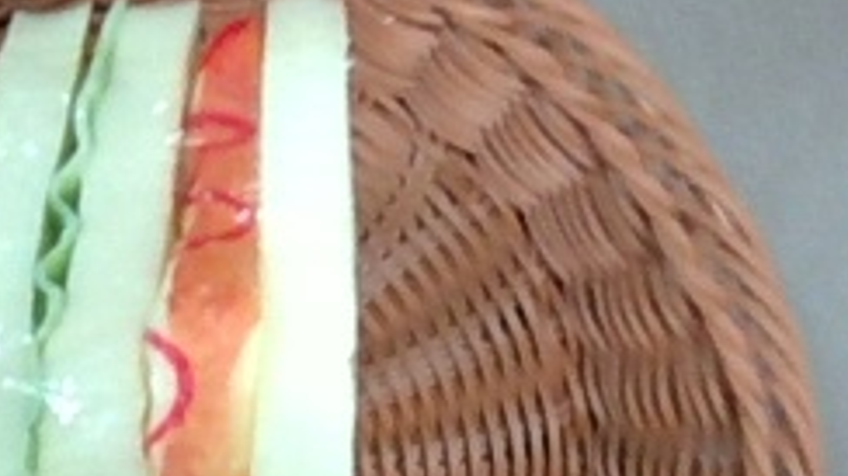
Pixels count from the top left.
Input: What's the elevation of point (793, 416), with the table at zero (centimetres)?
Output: 6 cm
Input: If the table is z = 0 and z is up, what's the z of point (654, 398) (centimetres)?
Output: 3 cm
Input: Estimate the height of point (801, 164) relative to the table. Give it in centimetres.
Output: 0 cm
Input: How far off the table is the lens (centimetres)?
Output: 31 cm
